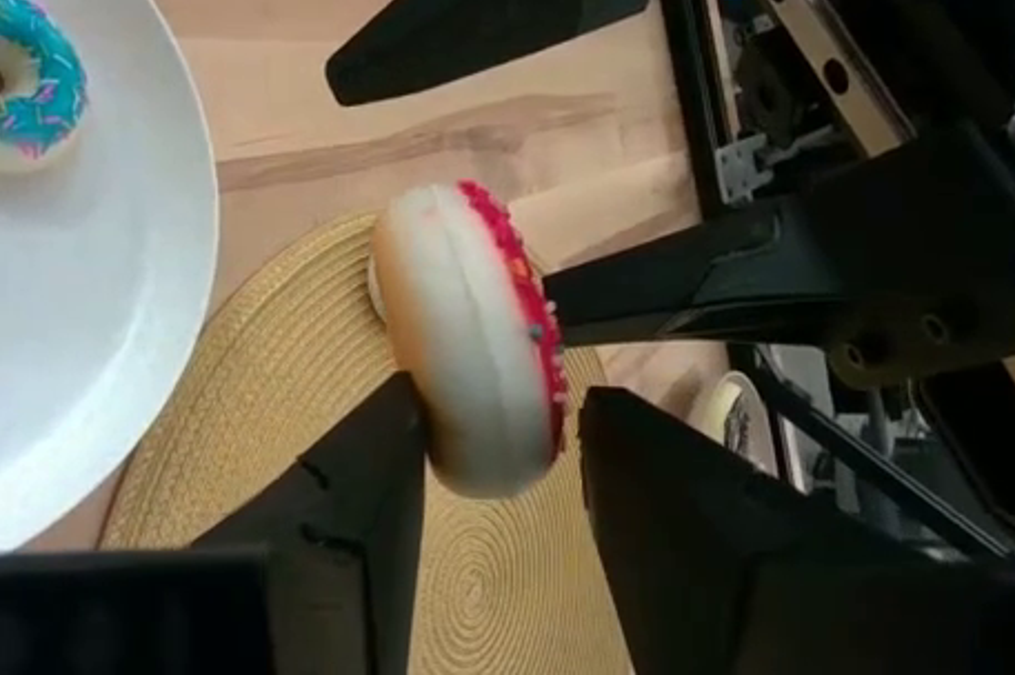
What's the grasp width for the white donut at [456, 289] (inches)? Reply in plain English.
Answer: Approximately 0.9 inches.
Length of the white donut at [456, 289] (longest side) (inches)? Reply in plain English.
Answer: I'd guess 1.7 inches.
